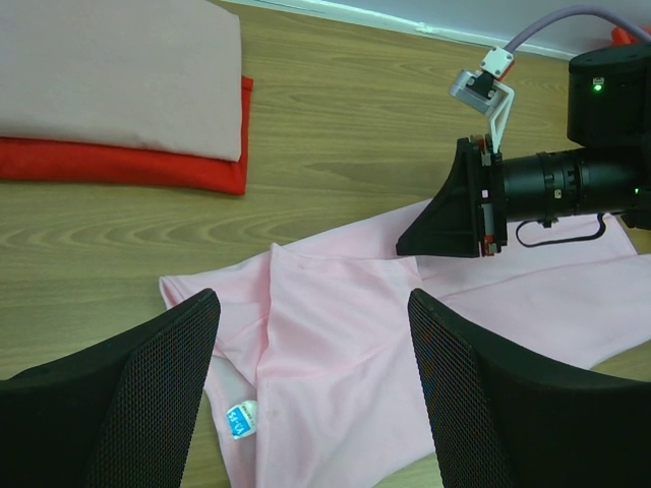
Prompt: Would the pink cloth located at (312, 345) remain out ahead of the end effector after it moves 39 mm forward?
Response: Yes

